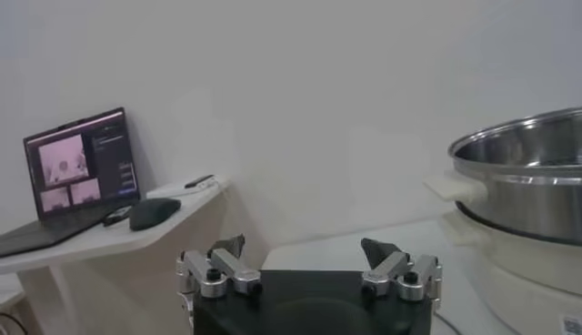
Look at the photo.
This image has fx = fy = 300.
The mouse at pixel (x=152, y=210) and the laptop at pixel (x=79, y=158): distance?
Estimated: 47.1 cm.
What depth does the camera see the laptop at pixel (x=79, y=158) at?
Around 81.9 cm.
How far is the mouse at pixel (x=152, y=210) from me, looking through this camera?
Roughly 51.5 cm from the viewpoint.
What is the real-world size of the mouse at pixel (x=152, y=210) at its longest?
around 9.1 cm
